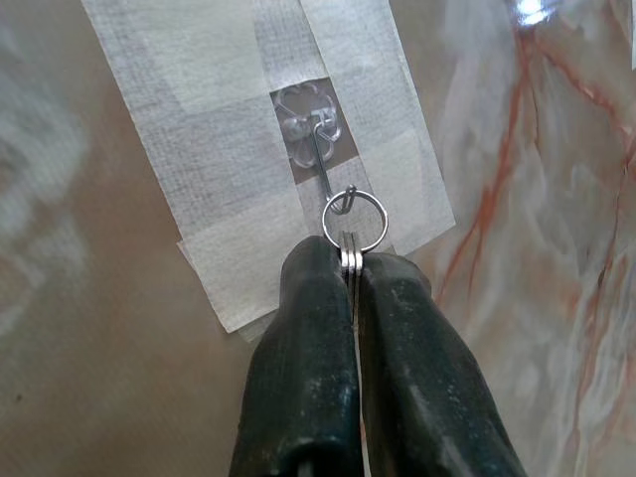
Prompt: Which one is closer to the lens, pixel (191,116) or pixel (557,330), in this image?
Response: pixel (191,116)

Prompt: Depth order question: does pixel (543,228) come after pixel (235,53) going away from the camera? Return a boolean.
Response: true

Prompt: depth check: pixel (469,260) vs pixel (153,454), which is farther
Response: pixel (469,260)

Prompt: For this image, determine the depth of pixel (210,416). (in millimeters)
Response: 113 millimetres

